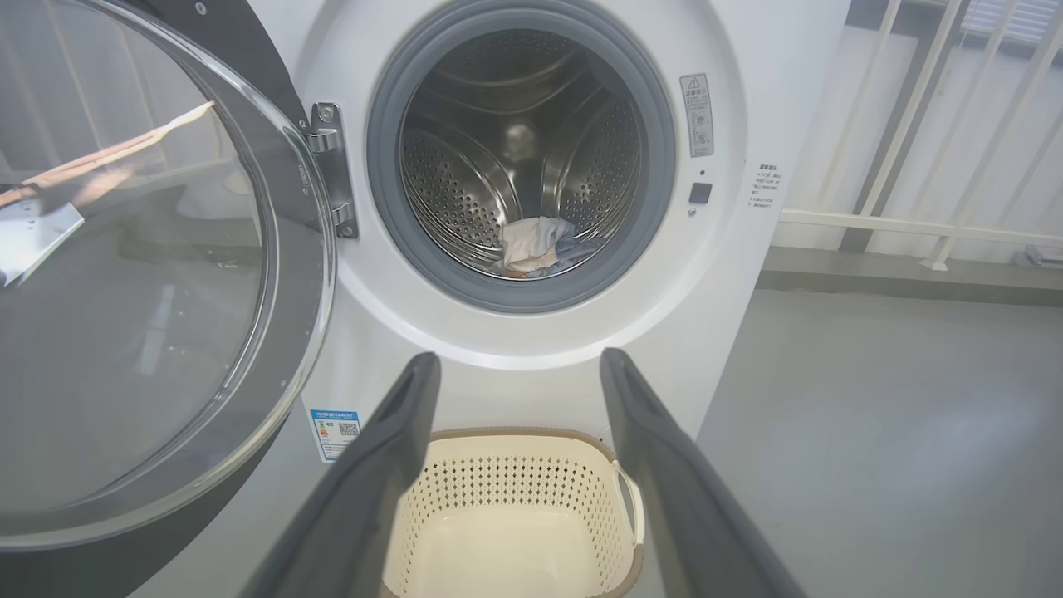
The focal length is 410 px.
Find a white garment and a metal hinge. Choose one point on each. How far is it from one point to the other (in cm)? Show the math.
White garment: pixel (533, 233), depth ≈ 61.0 cm
Metal hinge: pixel (326, 123), depth ≈ 38.9 cm
Gap across the image ≈ 21.6 cm
Depth gap = 61.0 - 38.9 = 22.1 cm
Distance = √(gap across the image² + depth gap²) = √(21.6² + 22.1²) = 30.9 cm
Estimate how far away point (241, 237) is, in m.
0.306
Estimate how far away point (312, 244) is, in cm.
29.7
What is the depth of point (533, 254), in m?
0.605
